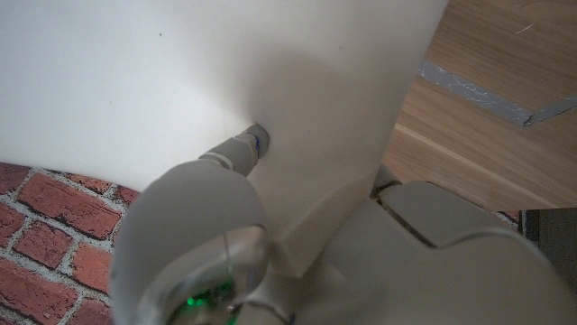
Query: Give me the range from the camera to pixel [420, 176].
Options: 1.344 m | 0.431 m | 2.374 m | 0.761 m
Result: 0.431 m
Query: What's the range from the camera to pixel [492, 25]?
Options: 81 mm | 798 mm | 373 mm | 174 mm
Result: 174 mm
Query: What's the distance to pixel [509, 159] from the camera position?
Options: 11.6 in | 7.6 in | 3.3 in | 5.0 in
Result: 11.6 in
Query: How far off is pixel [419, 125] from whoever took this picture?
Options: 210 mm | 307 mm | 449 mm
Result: 307 mm
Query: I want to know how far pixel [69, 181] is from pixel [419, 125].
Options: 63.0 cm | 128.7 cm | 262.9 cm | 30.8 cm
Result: 63.0 cm
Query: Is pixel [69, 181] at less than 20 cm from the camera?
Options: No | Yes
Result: No
